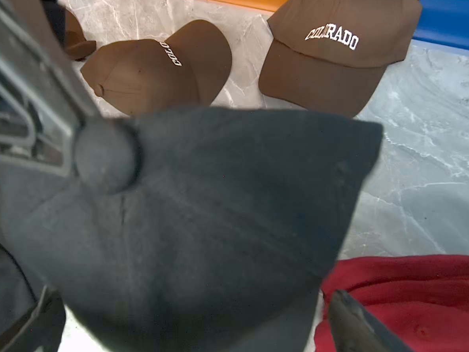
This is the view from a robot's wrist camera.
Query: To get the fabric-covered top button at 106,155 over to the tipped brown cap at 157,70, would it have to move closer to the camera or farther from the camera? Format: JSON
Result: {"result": "farther"}
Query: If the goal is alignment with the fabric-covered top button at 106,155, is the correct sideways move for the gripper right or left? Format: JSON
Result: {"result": "left"}
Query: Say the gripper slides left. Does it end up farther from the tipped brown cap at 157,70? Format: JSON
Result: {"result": false}
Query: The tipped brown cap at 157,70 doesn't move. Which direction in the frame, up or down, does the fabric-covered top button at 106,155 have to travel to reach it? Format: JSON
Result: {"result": "up"}
